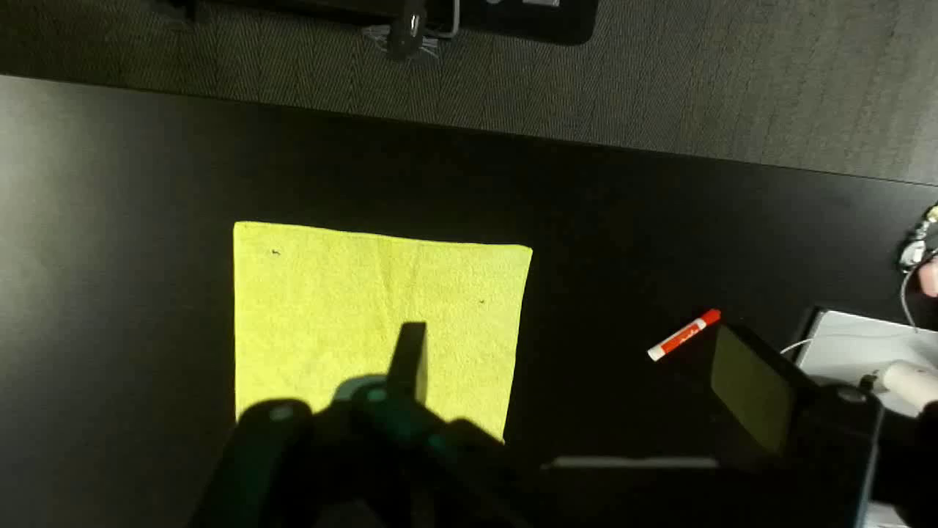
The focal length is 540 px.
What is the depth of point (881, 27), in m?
1.52
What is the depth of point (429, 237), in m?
0.67
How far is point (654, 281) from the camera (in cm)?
75.8
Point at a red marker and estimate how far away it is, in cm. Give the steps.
Pixel: (684, 335)
Endpoints: (650, 357), (720, 311)
Span in the image = √((720 - 650)² + (357 - 311)²) = 84 px
Real span ≈ 12.3 cm
Depth = focal length · real span / span in the image = 540 · 12.3 / 84 = 79.1 cm
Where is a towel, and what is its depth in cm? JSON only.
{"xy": [329, 309], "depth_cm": 66.6}
